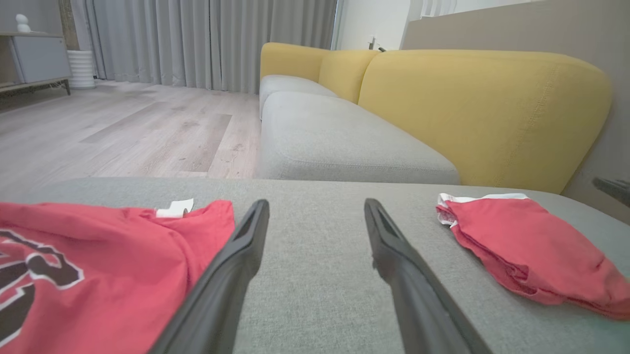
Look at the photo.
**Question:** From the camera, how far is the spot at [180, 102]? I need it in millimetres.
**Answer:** Approx. 2358 millimetres

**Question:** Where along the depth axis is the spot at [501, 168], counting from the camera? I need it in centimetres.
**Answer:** Approx. 65.8 centimetres

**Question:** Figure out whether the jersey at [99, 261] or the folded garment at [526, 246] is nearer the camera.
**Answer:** The jersey

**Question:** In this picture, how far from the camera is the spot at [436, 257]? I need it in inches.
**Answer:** Approx. 9.9 inches

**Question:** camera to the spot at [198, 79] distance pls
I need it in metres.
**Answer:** Approx. 3.176 metres

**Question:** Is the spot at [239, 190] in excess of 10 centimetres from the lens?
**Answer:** Yes

